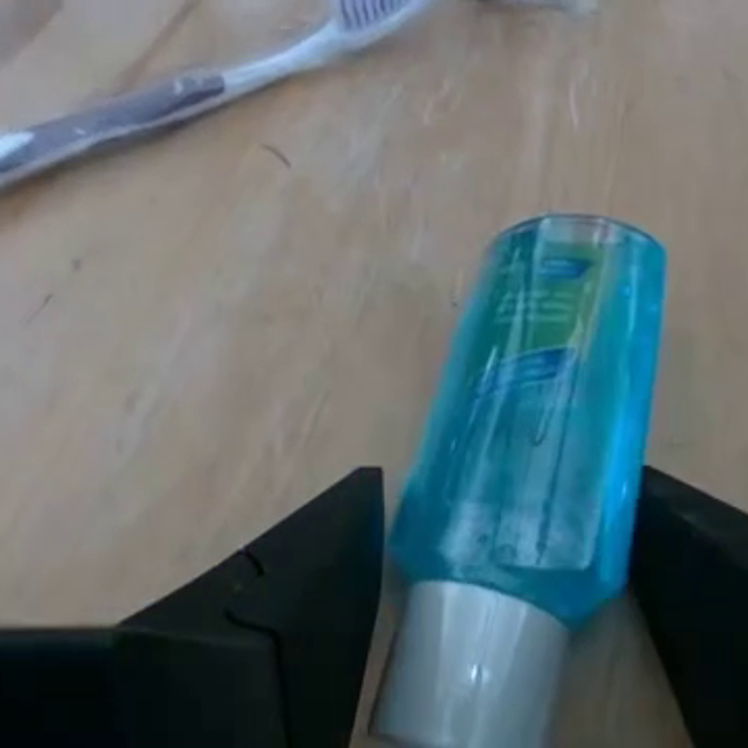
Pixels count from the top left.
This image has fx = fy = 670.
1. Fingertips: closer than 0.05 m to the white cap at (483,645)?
Yes
